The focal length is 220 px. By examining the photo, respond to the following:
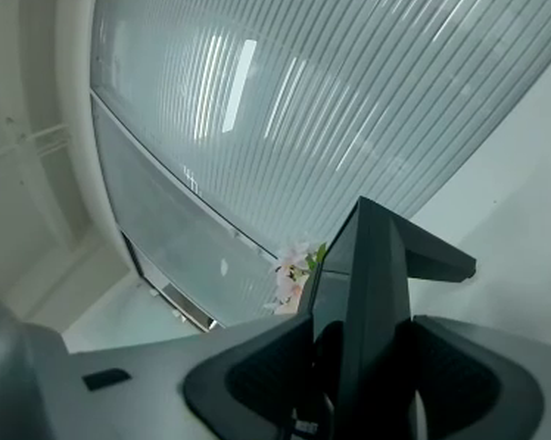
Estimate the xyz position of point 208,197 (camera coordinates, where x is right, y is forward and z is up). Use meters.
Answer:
(-0.214, 0.741, 0.068)

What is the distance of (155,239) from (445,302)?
132.7 centimetres

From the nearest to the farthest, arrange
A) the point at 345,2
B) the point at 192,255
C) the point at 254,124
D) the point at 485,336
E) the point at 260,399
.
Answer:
1. the point at 485,336
2. the point at 260,399
3. the point at 345,2
4. the point at 254,124
5. the point at 192,255

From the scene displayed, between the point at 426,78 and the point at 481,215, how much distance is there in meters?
0.245

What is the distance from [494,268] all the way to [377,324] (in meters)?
0.131

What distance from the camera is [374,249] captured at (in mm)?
109

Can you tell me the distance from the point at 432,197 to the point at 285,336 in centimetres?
39.5

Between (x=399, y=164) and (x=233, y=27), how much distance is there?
0.461m

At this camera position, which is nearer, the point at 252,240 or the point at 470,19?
the point at 470,19

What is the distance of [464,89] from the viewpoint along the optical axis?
227 millimetres

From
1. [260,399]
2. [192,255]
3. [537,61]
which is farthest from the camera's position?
[192,255]

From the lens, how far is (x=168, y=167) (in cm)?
79.0

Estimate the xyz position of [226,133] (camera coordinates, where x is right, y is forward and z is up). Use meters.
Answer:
(-0.132, 0.566, 0.215)

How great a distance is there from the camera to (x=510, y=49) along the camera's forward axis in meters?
0.150

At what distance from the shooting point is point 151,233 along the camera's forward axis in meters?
1.216

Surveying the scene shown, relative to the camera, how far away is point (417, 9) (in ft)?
0.690

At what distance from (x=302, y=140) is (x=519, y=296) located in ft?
1.461

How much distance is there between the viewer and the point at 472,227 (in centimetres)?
17.8

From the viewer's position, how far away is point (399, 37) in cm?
25.0

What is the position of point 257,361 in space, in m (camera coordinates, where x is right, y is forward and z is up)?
(-0.009, 0.076, -0.050)

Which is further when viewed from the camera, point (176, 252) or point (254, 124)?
point (176, 252)

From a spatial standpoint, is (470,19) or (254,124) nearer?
(470,19)

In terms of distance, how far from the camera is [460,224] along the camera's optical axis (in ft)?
0.675
